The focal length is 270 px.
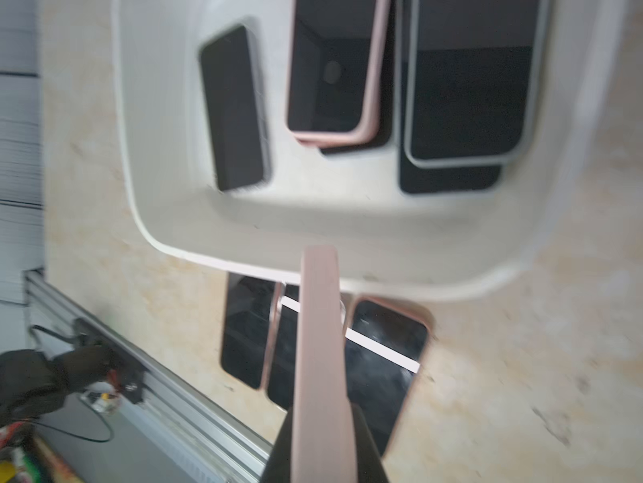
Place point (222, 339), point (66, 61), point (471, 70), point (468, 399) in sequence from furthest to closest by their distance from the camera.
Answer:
point (66, 61), point (222, 339), point (468, 399), point (471, 70)

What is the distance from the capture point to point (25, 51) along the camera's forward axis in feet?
1.563

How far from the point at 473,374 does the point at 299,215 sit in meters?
0.204

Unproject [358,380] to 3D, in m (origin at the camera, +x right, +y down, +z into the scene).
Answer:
(0.036, 0.127, 0.259)

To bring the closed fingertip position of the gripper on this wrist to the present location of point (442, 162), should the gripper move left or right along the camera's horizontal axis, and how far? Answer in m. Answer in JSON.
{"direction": "right", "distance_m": 0.082}

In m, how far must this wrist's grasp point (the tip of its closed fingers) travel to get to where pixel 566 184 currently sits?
0.144

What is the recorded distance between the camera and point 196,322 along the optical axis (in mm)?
371

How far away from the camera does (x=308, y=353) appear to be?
71 mm

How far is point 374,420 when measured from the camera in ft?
0.839

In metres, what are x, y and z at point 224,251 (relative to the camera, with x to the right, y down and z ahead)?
(-0.086, 0.009, 0.240)

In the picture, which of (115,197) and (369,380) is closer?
(369,380)

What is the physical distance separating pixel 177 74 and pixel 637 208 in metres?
0.392

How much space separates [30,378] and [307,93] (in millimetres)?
495

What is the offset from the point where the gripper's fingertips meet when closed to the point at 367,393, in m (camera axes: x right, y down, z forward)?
(0.043, 0.083, 0.163)

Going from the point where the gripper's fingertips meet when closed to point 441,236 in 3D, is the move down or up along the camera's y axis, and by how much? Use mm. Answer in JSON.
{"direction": "up", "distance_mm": 58}

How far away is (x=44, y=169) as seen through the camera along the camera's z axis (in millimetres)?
523

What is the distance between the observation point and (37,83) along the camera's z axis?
49.6cm

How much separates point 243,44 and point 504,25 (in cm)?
22.5

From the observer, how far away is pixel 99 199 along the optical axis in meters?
0.447

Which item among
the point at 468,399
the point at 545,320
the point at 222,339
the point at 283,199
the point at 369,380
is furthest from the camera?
the point at 222,339

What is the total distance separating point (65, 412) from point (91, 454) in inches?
4.35

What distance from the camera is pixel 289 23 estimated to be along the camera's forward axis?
0.879 feet

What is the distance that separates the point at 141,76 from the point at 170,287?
248 millimetres

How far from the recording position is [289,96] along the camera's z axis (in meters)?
0.224

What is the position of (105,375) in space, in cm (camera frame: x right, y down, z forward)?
(-36.0, 20.8, 44.2)

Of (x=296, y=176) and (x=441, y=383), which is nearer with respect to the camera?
(x=441, y=383)
